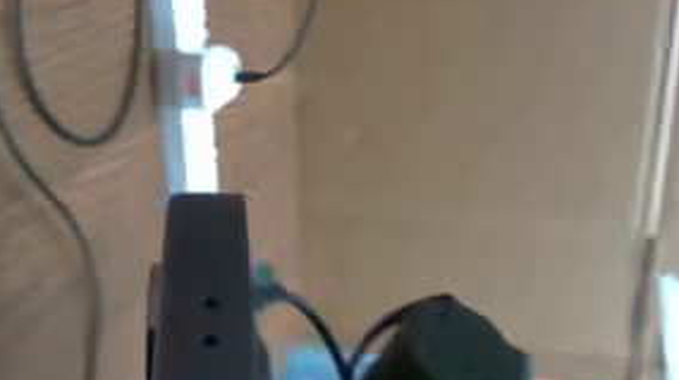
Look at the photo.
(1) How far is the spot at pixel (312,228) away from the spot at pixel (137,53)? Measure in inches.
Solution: It's about 21.5in.
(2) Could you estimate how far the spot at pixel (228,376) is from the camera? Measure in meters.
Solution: 0.089m from the camera.
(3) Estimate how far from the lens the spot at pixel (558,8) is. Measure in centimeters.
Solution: The spot at pixel (558,8) sits about 94.2cm away.
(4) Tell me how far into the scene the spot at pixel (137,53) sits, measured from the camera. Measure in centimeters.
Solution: It's about 60.7cm away.
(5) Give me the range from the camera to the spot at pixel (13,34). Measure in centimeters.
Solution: Its depth is about 45.1cm.
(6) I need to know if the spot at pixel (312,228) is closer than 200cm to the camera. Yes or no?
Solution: yes
